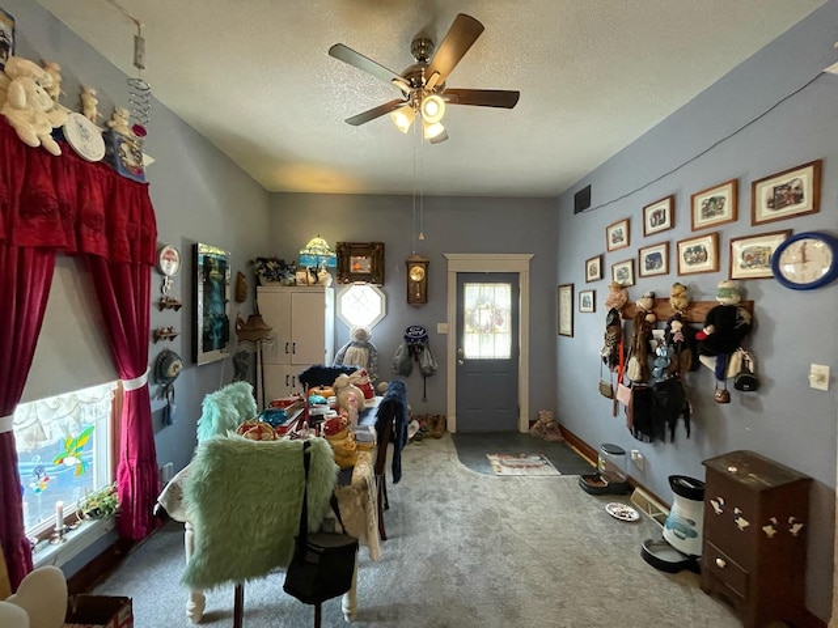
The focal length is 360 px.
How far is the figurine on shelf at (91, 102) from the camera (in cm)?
175.0
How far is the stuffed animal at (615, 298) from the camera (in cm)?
293.8
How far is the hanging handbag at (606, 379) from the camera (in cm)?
317.0
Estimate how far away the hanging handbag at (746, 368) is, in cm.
184.0
